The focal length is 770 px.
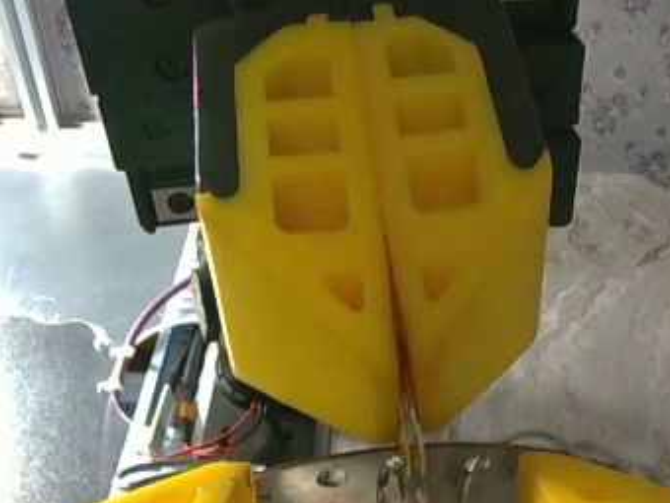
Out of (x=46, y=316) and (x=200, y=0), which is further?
(x=46, y=316)

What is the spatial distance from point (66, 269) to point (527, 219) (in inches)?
22.32

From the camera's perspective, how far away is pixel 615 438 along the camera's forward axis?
502 mm

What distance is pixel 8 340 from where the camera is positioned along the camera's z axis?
0.565m

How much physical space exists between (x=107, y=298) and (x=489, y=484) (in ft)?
1.741

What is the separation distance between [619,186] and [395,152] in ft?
2.128

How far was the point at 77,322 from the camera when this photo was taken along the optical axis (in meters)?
0.578

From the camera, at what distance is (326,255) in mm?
101

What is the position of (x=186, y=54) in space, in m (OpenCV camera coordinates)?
(-0.029, -0.038, 0.149)

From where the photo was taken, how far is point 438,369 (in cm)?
9.6

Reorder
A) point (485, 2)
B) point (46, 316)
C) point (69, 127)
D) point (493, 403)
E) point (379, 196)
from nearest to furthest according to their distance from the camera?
point (379, 196), point (485, 2), point (493, 403), point (46, 316), point (69, 127)

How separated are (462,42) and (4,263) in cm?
57.5

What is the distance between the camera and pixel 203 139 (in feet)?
0.368

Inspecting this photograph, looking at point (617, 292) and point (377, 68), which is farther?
point (617, 292)

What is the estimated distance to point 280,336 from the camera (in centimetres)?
10.6

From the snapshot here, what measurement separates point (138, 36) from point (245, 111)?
44 mm

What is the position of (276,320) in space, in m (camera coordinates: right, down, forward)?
(-0.008, 0.009, 0.104)

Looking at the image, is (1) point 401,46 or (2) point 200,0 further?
(2) point 200,0

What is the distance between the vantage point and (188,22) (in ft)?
0.476

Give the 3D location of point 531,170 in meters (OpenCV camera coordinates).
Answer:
(0.028, -0.011, 0.106)

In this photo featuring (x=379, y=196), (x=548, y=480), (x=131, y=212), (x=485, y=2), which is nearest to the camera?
(x=548, y=480)

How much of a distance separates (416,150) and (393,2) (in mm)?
33

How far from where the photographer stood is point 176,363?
1.812 feet
